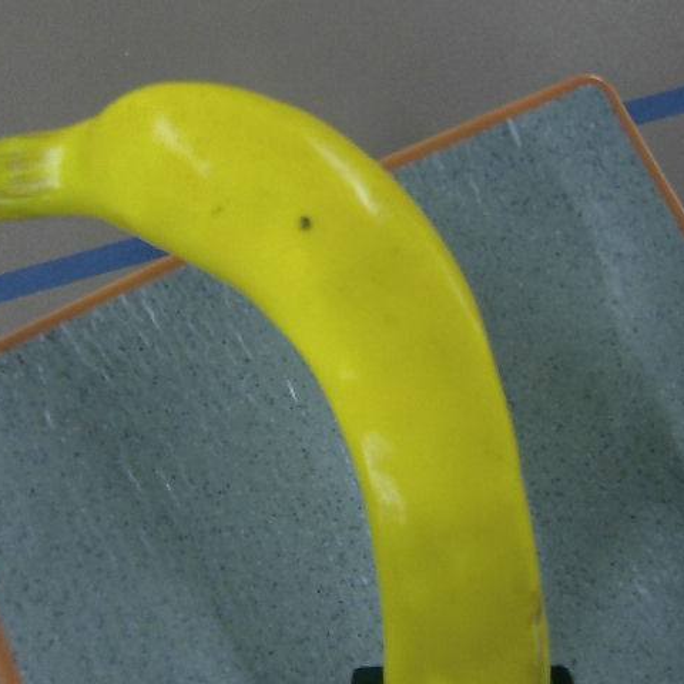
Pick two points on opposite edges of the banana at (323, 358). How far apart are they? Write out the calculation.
True size ≈ 13.2 cm
Opposite edges: (101, 114), (542, 597)
Size in the image = √((542 - 101)² + (597 - 114)²) = 654 px
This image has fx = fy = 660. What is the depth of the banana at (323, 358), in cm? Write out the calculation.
Depth = focal length × true size / size in the image = 660 × 13.2 / 654 = 13.3 cm
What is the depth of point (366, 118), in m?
0.269
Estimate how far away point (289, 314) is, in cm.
12.8
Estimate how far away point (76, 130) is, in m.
0.146
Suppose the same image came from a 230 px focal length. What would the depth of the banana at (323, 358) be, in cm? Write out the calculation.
Depth = focal length × true size / size in the image = 230 × 13.2 / 654 = 4.6 cm
